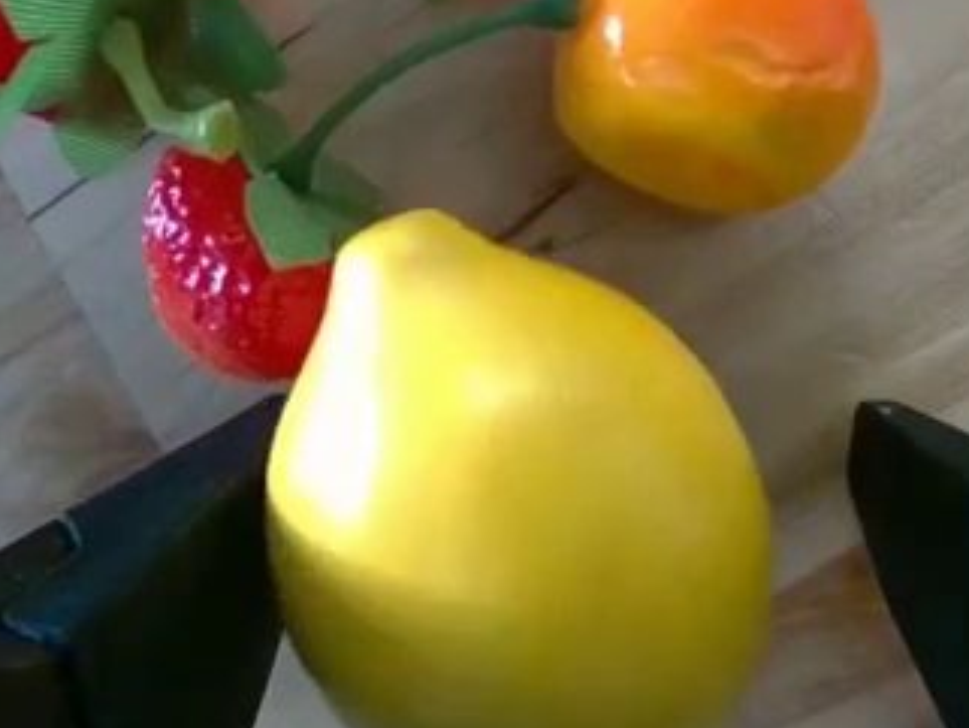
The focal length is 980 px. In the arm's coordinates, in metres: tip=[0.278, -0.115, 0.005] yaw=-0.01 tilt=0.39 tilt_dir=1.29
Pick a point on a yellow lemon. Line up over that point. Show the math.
Yellow lemon: at (520, 518)
Where the gripper would land: (576, 446)
Offset right in the picture ~ -0.012 m
Offset up in the picture ~ 0.001 m
Picture right, in the arm's axes = (cos(yaw), sin(yaw)) = (cos(-0.01), sin(-0.01)) = (1.000, -0.010)
Picture up, in the arm's axes = (-sin(yaw), cos(yaw)) = (0.010, 1.000)
Move = offset right * picture right + offset up * picture up = -0.012 * (1.000, -0.010) + 0.001 * (0.010, 1.000) = (-0.012, 0.001) m
Goal = tip + move = (0.278, -0.115) + (-0.012, 0.001) = (0.266, -0.114) m
Distance to move = sqrt((-0.012)**2 + 0.001**2) = 0.012 m
Lined up to begin with (within 0.02 m)? 0.012 < 0.02, so yes
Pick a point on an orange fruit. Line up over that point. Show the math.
Orange fruit: at (713, 52)
Where the gripper would land: (576, 446)
Offset right in the picture ~ 0.007 m
Offset up in the picture ~ 0.037 m
Picture right, in the arm's axes = (cos(yaw), sin(yaw)) = (cos(-0.01), sin(-0.01)) = (1.000, -0.010)
Picture up, in the arm's axes = (-sin(yaw), cos(yaw)) = (0.010, 1.000)
Move = offset right * picture right + offset up * picture up = 0.007 * (1.000, -0.010) + 0.037 * (0.010, 1.000) = (0.007, 0.037) m
Goal = tip + move = (0.278, -0.115) + (0.007, 0.037) = (0.285, -0.078) m
Distance to move = sqrt(0.007**2 + 0.037**2) = 0.038 m
Lined up to begin with (within 0.02 m)? 0.038 >= 0.02, so no
